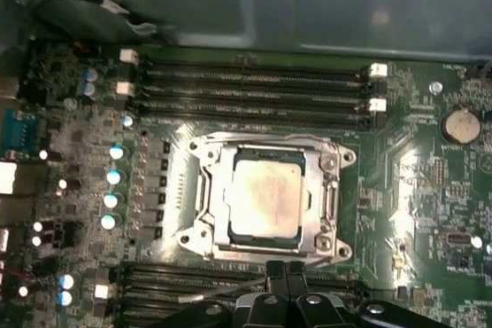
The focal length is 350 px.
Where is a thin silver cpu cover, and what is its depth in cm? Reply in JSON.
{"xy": [267, 145], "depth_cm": 20.9}
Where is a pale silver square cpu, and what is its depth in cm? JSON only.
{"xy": [265, 193], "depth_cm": 20.3}
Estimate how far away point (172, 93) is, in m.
0.22
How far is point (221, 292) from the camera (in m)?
0.20
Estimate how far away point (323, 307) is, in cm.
11.2
